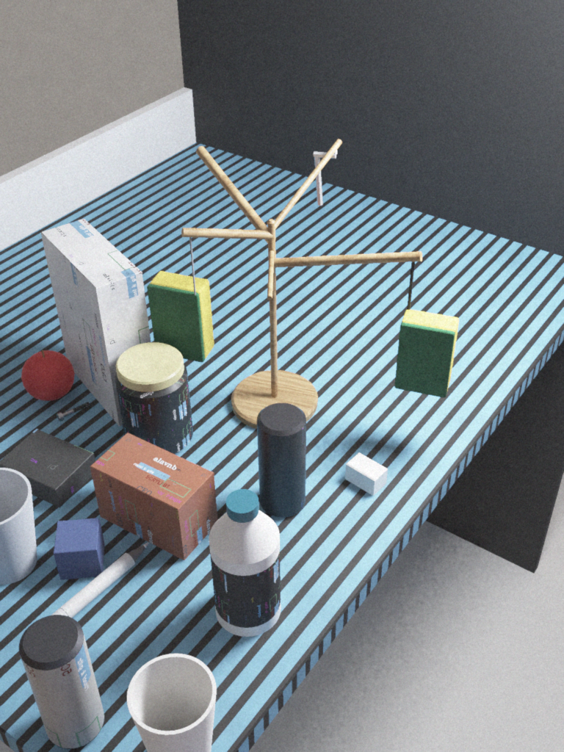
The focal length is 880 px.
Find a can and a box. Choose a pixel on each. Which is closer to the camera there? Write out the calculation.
Can: at (62, 680), depth ≈ 72.8 cm
Box: at (155, 495), depth ≈ 92.6 cm
Comparison: 72.8 < 92.6
Answer: can
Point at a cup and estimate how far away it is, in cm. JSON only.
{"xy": [173, 704], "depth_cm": 78.7}
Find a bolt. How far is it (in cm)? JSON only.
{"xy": [71, 411], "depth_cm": 114.3}
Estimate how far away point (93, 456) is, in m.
1.053
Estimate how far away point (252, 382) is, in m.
1.175
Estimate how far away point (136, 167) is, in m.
1.671
